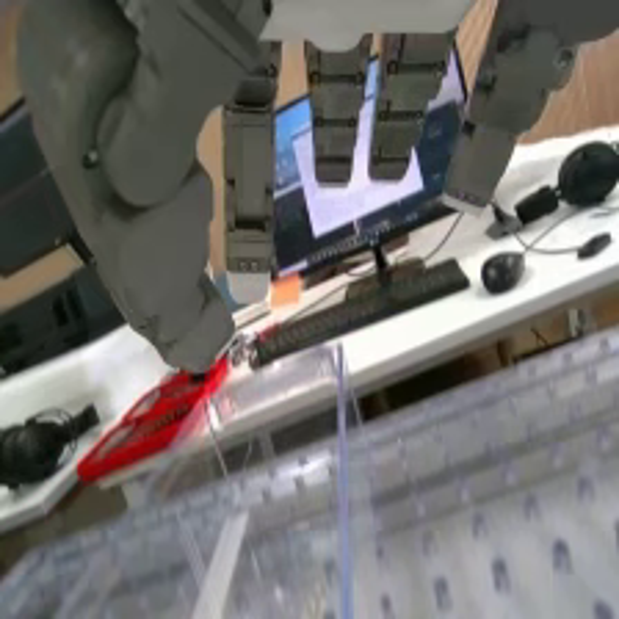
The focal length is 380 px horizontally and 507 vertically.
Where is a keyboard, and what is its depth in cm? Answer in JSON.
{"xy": [396, 294], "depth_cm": 77.1}
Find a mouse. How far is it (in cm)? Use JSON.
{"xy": [501, 272], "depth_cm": 60.2}
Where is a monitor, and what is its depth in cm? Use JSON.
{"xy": [316, 227], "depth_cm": 94.0}
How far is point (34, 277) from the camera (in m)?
1.970
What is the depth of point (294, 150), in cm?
94.0
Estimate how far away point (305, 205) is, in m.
0.943
